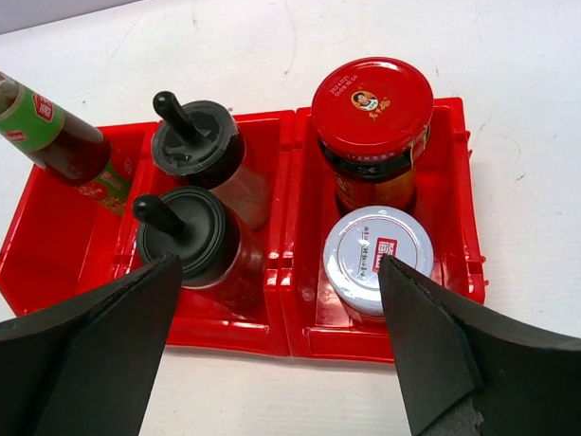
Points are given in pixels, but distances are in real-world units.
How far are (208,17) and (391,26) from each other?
0.764ft

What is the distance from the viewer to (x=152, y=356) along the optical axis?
12.1 centimetres

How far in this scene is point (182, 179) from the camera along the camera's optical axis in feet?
0.817

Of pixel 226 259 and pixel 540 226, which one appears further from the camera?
pixel 540 226

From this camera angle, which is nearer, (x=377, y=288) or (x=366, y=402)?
(x=377, y=288)

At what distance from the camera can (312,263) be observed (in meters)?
0.282

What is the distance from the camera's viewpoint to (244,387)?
29.1 cm

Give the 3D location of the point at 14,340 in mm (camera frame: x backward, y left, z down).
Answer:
(-65, 48, 22)

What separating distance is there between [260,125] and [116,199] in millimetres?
148

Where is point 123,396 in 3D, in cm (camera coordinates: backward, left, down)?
(-10.2, 4.6, 4.9)

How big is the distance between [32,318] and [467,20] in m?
0.438

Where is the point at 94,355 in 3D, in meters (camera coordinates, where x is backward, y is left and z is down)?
(-0.087, 0.046, 0.033)

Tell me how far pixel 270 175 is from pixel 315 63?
0.530 feet

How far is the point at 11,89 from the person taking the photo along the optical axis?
24.1cm

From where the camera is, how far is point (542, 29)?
0.349 metres

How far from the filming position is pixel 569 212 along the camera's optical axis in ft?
0.922

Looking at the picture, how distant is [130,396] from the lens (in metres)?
0.106

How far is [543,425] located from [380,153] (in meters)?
0.148

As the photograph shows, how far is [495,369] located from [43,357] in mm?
83

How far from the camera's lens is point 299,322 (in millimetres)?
243

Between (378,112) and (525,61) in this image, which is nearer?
(378,112)

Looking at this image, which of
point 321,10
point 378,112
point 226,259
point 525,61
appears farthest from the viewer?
point 321,10

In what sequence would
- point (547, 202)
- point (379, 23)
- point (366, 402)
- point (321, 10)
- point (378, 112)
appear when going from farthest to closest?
1. point (321, 10)
2. point (379, 23)
3. point (547, 202)
4. point (366, 402)
5. point (378, 112)
